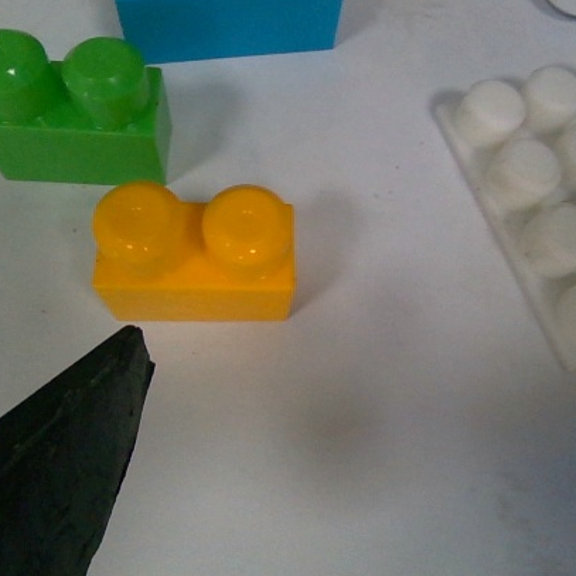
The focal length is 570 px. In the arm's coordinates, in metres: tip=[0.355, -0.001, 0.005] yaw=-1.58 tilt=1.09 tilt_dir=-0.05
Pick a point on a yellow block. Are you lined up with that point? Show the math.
Yellow block: pixel (196, 252)
Spot straight below the gripper: (319, 469)
Gap right in the picture: about -0.044 m
Gap up in the picture: about 0.052 m
Picture right, in the arm's axes = (cos(yaw), sin(yaw)) = (cos(-1.58), sin(-1.58)) = (-0.009, -1.000)
Picture up, in the arm's axes = (-sin(yaw), cos(yaw)) = (1.000, -0.009)
Move = gap right * picture right + gap up * picture up = -0.044 * (-0.009, -1.000) + 0.052 * (1.000, -0.009) = (0.052, 0.044) m
New position = tip + move = (0.355, -0.001) + (0.052, 0.044) = (0.407, 0.043) m
Length of the move = sqrt(0.052^2 + 0.044^2) = 0.068 m
Lined up (within 0.02 m)? 0.068 >= 0.02, so no
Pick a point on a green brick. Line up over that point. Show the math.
Green brick: pixel (64, 109)
Spot straight below the gripper: (319, 469)
Gap right in the picture: about -0.096 m
Gap up in the picture: about 0.103 m
Picture right, in the arm's axes = (cos(yaw), sin(yaw)) = (cos(-1.58), sin(-1.58)) = (-0.009, -1.000)
Picture up, in the arm's axes = (-sin(yaw), cos(yaw)) = (1.000, -0.009)
Move = gap right * picture right + gap up * picture up = -0.096 * (-0.009, -1.000) + 0.103 * (1.000, -0.009) = (0.104, 0.095) m
New position = tip + move = (0.355, -0.001) + (0.104, 0.095) = (0.459, 0.094) m
Length of the move = sqrt(0.104^2 + 0.095^2) = 0.141 m
Lined up to begin with (within 0.02 m)? 0.141 >= 0.02, so no
